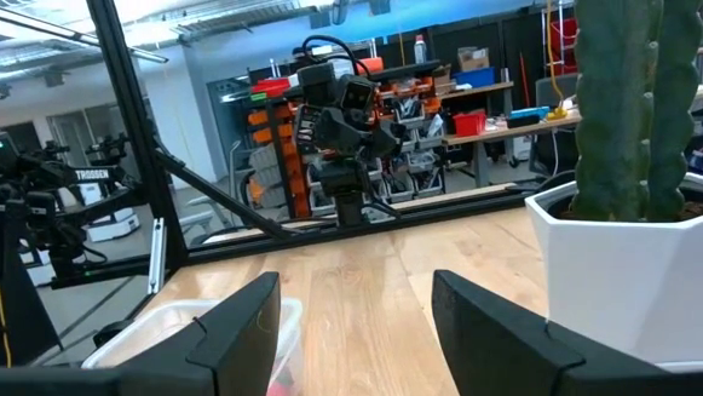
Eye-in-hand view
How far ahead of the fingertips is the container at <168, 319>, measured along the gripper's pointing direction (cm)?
24.4 cm

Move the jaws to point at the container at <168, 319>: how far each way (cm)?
Left by 16.4 cm; down by 18.1 cm

